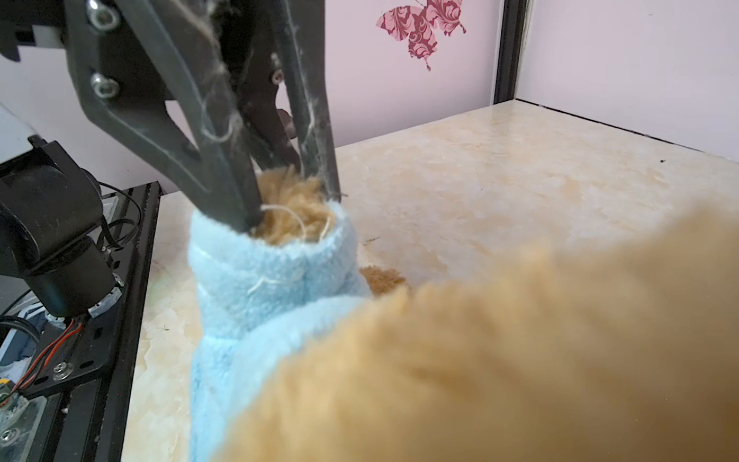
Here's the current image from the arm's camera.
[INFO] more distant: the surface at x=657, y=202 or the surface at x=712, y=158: surface at x=712, y=158
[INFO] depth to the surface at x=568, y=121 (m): 0.648
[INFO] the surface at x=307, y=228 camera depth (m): 0.092
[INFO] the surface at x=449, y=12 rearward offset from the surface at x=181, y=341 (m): 0.404
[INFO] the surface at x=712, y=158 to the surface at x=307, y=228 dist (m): 0.607
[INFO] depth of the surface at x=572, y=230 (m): 0.394
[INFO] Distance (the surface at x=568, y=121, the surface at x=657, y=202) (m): 0.268
